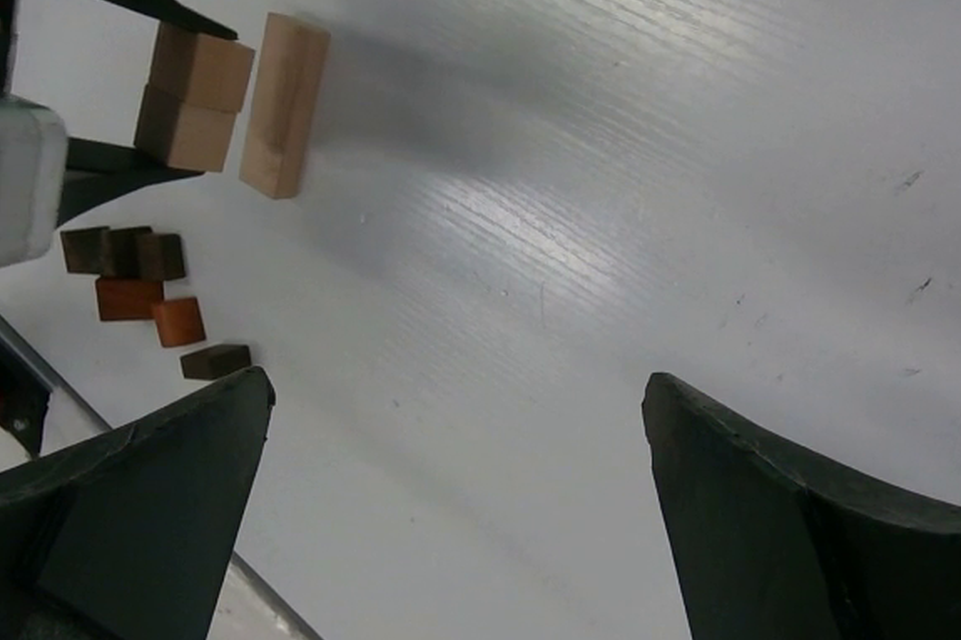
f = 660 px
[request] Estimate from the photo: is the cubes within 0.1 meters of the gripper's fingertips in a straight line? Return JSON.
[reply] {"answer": false}
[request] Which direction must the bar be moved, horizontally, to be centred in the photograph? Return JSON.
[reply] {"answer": "right"}
